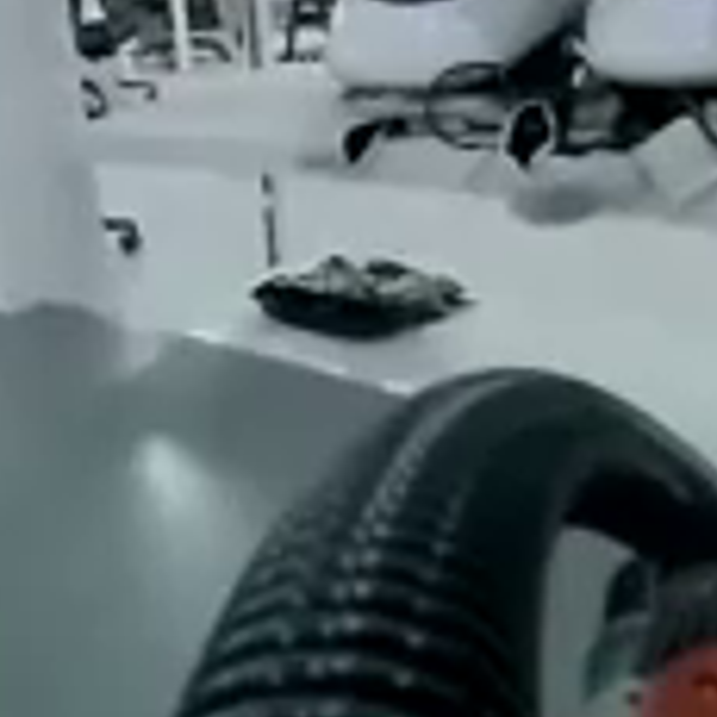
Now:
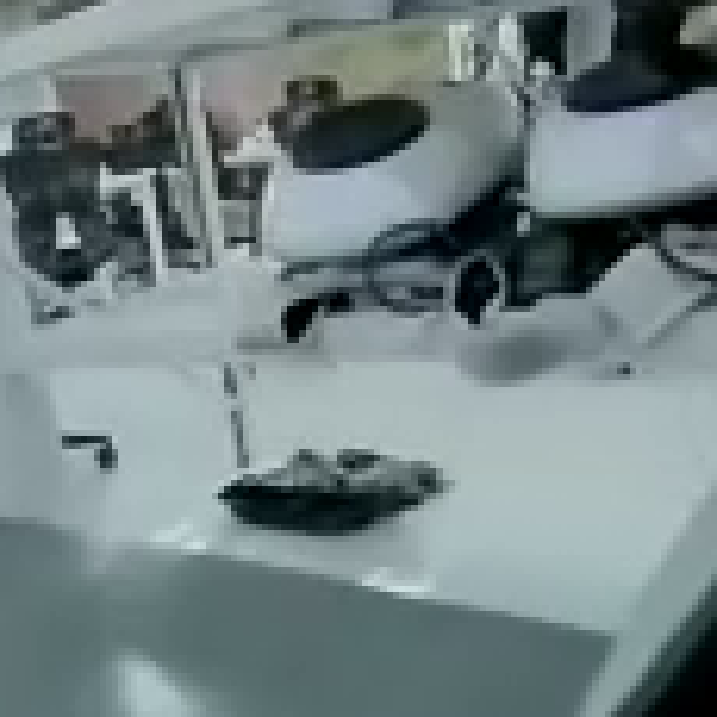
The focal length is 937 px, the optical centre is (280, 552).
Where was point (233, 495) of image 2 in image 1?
[266, 294]
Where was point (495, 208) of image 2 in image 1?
[553, 55]
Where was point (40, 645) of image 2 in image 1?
[78, 430]
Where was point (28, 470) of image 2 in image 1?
[73, 258]
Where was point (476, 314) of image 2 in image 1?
[527, 158]
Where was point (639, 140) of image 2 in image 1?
[696, 17]
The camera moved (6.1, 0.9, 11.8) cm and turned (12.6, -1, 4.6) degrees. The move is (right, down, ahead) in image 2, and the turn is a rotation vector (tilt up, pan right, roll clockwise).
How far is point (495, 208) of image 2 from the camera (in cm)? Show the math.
In image 1: (553, 55)
Lens distortion: too large to triangulate
Depth by eye ≈ 103.7 cm
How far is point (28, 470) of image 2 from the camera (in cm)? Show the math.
In image 1: (73, 258)
Lens distortion: too large to triangulate
Depth by eye ≈ 155.3 cm
